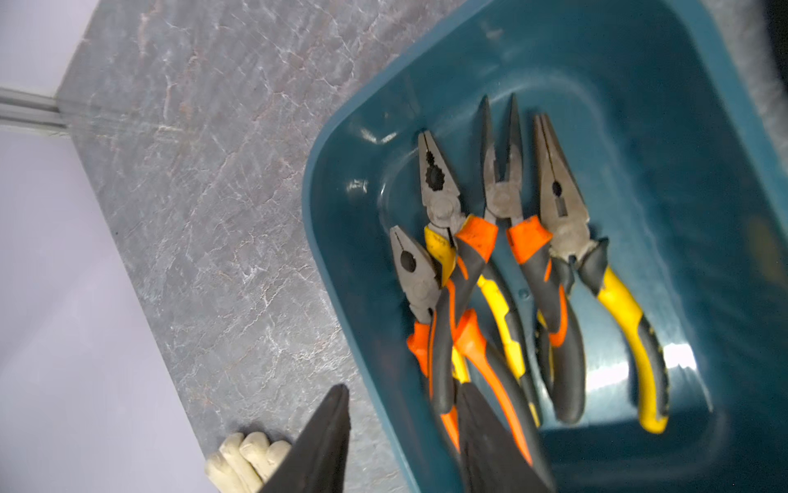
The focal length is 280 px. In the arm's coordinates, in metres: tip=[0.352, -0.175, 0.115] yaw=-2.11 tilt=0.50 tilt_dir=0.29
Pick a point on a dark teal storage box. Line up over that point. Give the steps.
Dark teal storage box: pixel (688, 151)
Where the gripper would land: (436, 332)
Offset right in the picture ≈ 0.091 m
Offset up in the picture ≈ 0.080 m
Picture right, in the arm's axes = (cos(yaw), sin(yaw)) = (cos(-2.11), sin(-2.11)) = (-0.513, -0.858)
Picture up, in the arm's axes = (-sin(yaw), cos(yaw)) = (0.858, -0.513)
Move = offset right * picture right + offset up * picture up = 0.091 * (-0.513, -0.858) + 0.080 * (0.858, -0.513) = (0.022, -0.119) m
New position = tip + move = (0.352, -0.175) + (0.022, -0.119) = (0.374, -0.294) m
Distance to move = sqrt(0.022^2 + (-0.119)^2) = 0.121 m
Lined up to begin with (within 0.02 m)? 0.121 >= 0.02, so no
